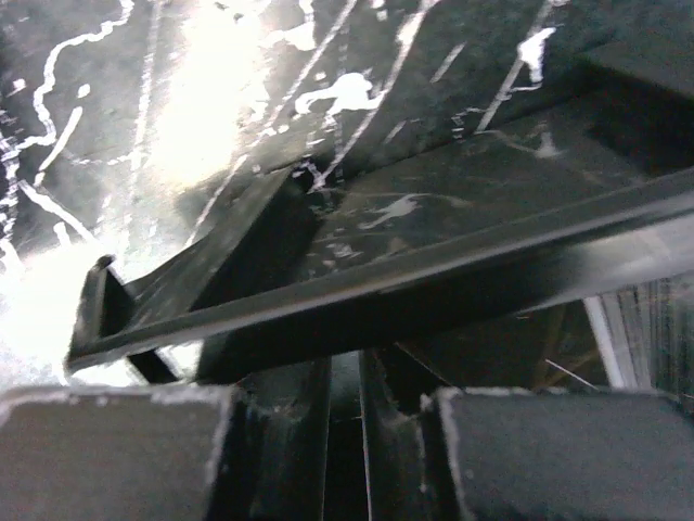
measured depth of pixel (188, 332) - 2.8 inches
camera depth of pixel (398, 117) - 4.6 inches
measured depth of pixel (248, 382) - 3.2 inches
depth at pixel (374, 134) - 4.7 inches
